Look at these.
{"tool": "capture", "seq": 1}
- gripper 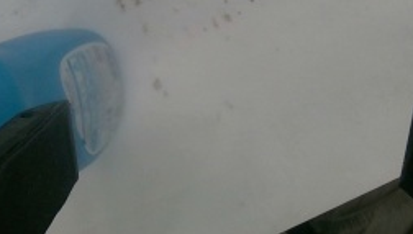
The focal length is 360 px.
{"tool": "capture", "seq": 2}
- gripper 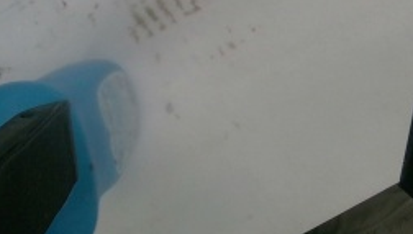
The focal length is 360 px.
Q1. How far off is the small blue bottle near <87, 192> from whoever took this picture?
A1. 6.1 in.

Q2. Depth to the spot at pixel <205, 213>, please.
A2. 12.9 in.

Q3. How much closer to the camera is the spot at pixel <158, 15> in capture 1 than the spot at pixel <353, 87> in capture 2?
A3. 1.9 in.

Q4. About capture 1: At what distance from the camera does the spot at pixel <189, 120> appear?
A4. 11.3 in.

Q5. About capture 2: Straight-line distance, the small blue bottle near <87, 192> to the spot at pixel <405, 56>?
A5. 11.3 in.

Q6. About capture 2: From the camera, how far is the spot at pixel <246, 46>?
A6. 11.8 in.

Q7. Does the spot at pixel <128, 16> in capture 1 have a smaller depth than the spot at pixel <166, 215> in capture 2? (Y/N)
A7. Y.

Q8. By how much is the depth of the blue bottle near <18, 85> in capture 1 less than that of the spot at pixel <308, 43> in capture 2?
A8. 7.0 in.

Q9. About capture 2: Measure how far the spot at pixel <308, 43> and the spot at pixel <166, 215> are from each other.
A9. 7.7 in.

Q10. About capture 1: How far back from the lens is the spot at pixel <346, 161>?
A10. 11.8 in.

